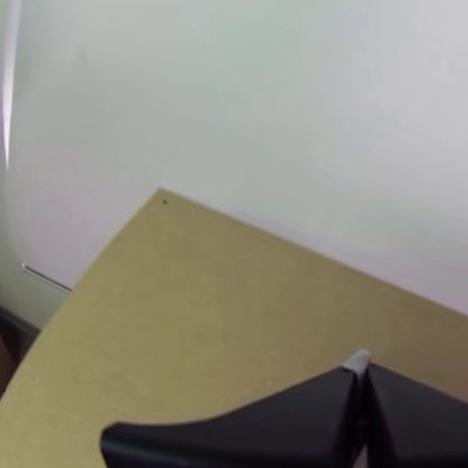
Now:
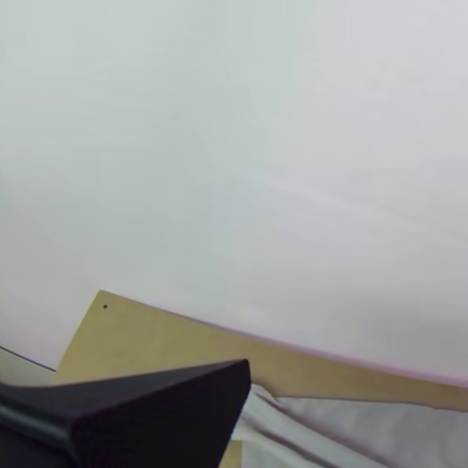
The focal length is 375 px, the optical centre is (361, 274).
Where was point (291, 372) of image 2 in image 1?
[349, 288]
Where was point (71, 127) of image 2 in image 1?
[171, 16]
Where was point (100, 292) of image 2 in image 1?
[160, 190]
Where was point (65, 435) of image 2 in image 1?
on the gripper
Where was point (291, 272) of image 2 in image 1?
[366, 179]
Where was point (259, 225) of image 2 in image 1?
[343, 126]
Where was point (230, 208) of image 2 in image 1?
[318, 106]
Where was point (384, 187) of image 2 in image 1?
[465, 102]
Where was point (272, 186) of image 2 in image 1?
[363, 87]
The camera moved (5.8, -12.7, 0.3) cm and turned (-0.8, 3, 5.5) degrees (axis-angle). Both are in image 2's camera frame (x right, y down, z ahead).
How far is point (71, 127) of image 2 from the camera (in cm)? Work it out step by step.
Match in image 1: (171, 16)
Lens distortion: too large to triangulate
Estimated depth ≈ 31.4 cm
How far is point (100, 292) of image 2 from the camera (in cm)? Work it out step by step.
Match in image 1: (160, 190)
Lens distortion: too large to triangulate
Estimated depth ≈ 46.3 cm
